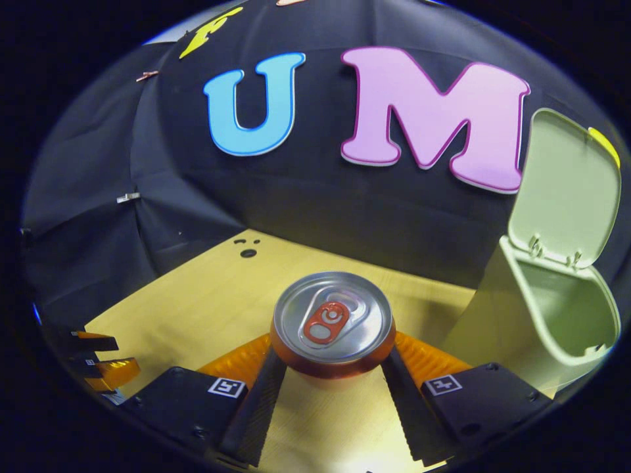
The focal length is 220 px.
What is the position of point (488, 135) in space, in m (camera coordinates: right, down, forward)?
(0.288, -0.204, 0.226)

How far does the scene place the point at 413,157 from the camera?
33.2 cm

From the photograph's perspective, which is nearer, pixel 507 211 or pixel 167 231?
pixel 507 211

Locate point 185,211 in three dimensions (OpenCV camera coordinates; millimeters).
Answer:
(-515, -113, 711)

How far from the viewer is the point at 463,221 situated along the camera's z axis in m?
0.354

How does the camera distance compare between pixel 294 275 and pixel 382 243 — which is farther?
pixel 294 275

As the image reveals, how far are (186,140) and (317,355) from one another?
67.1 cm

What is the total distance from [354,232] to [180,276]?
527 mm

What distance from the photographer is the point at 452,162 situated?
0.972 ft

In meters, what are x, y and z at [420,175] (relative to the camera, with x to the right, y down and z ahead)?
(0.194, -0.133, 0.346)

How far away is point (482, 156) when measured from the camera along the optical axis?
256 mm

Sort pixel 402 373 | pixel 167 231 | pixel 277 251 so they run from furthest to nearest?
1. pixel 167 231
2. pixel 277 251
3. pixel 402 373

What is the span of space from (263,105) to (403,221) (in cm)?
43.6

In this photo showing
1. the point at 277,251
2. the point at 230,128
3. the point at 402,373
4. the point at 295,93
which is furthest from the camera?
the point at 277,251

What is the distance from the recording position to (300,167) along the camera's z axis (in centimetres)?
46.6

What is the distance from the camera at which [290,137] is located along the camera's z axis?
42.0cm

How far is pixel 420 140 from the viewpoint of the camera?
303 millimetres

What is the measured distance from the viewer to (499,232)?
314 millimetres

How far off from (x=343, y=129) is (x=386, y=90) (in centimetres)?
12.5

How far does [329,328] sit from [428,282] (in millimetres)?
528

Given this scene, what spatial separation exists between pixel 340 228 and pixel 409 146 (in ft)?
0.965

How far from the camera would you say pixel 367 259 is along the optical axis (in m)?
0.582

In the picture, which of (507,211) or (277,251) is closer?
(507,211)
